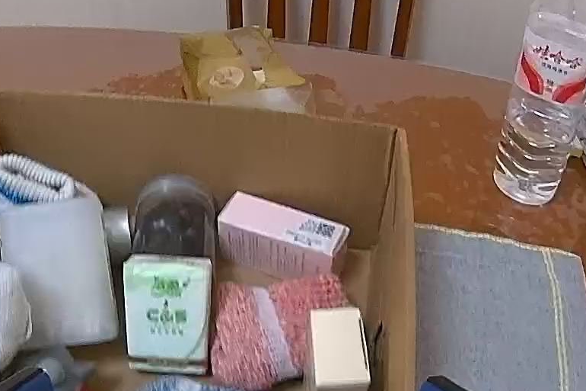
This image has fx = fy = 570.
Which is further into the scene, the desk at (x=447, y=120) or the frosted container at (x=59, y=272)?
It's the desk.
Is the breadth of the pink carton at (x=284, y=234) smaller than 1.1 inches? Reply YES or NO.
NO.
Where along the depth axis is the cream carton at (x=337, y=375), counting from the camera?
The cream carton at (x=337, y=375) sits about 9.2 inches away.
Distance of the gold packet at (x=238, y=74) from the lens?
Somewhere near 17.5 inches.
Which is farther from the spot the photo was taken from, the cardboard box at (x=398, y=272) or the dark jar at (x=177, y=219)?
It's the dark jar.
